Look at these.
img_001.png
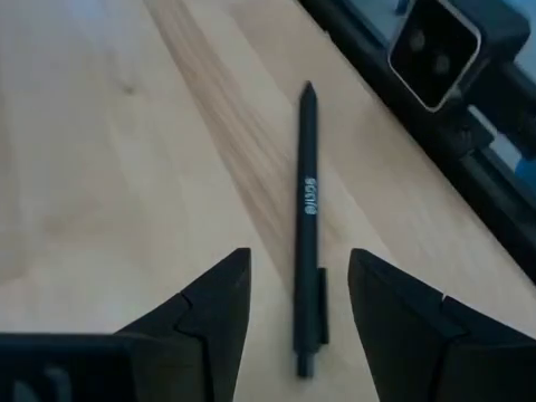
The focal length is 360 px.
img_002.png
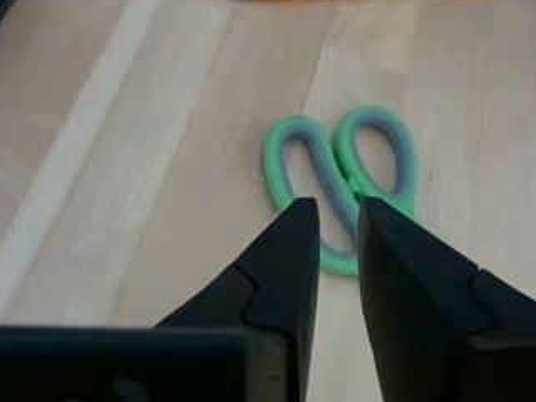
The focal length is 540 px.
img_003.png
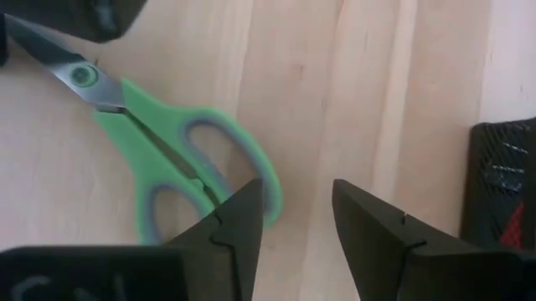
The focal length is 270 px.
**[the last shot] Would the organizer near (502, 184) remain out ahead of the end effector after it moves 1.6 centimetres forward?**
Yes.

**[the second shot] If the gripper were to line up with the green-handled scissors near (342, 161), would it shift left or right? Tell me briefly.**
Right, no doubt.

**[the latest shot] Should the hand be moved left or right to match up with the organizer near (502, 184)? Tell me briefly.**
Right!

